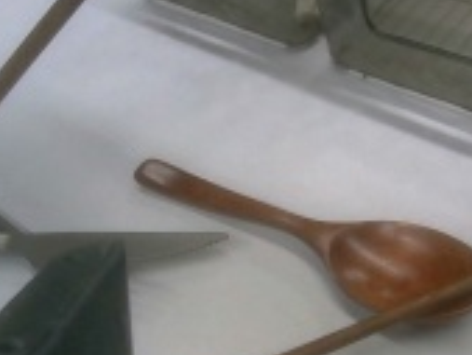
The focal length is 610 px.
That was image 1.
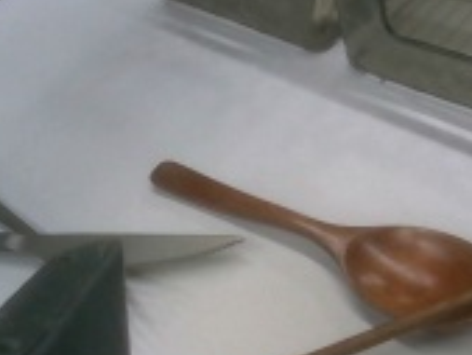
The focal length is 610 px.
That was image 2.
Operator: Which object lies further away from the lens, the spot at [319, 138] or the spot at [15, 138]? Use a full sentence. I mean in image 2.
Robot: Of the spot at [319, 138] and the spot at [15, 138], the more remote from the camera is the spot at [15, 138].
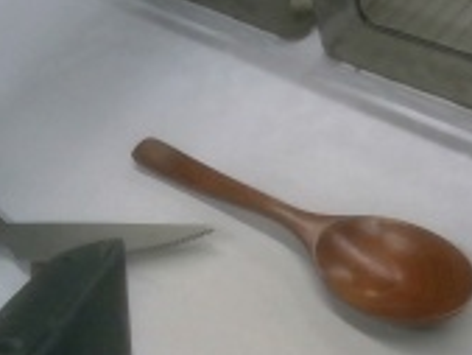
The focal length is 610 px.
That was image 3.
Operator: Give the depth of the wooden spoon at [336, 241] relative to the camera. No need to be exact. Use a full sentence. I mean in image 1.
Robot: The wooden spoon at [336, 241] appears at a camera distance of 241 mm.
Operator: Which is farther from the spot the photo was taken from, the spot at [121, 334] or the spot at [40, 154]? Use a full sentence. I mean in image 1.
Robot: Given the spot at [121, 334] and the spot at [40, 154], the farther one from the lens is the spot at [40, 154].
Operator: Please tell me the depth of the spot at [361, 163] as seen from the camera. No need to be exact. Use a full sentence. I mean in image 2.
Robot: The z-distance from the camera to the spot at [361, 163] is 282 mm.
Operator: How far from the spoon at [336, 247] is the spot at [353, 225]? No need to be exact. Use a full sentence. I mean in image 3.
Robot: Between the spot at [353, 225] and the spoon at [336, 247], the distance is 11 mm.
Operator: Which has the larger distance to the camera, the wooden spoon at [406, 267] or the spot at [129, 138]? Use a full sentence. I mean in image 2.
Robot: Between the spot at [129, 138] and the wooden spoon at [406, 267], the one that lies farther from the camera is the spot at [129, 138].
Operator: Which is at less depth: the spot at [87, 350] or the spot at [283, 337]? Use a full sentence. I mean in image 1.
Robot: Comparing the spot at [87, 350] and the spot at [283, 337], the smaller distance from the camera belongs to the spot at [87, 350].
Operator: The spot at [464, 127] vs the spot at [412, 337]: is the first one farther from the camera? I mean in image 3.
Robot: Yes
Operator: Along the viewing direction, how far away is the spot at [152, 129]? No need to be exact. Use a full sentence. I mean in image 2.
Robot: The estimated depth of the spot at [152, 129] from the camera is 347 mm.
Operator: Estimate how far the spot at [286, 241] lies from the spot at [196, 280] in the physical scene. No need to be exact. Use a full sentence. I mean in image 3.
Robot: The 3D distance between the spot at [196, 280] and the spot at [286, 241] comes to 41 mm.
